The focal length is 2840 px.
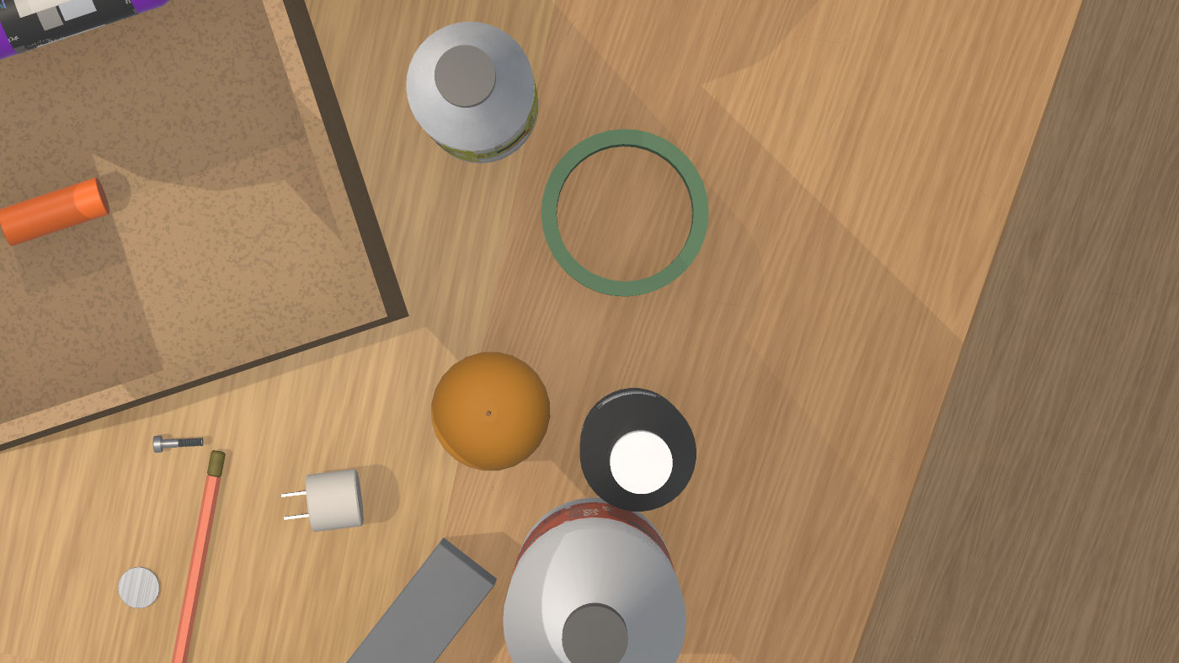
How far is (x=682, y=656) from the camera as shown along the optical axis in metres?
1.595

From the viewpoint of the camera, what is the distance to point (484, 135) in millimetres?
1445

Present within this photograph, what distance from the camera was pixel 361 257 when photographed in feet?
4.668

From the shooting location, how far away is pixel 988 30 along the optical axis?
159.2 cm

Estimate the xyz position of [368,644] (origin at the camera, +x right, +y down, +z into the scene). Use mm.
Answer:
(-121, 172, 1555)

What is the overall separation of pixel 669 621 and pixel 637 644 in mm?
32

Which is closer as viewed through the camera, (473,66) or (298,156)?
(473,66)

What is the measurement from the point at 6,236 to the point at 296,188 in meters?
0.162

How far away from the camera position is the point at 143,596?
1592mm

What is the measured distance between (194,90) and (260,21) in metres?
0.054

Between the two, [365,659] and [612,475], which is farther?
[365,659]

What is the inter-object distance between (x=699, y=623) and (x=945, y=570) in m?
0.802

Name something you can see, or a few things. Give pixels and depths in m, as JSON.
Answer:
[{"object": "bolt", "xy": [174, 442], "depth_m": 1.586}]

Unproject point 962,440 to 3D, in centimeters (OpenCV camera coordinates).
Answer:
(31.0, 9.1, 236.1)

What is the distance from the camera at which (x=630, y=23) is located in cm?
159.2

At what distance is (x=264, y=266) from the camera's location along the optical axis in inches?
62.59

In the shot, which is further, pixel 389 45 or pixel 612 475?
pixel 389 45

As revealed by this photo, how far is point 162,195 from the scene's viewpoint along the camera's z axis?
1.590 metres
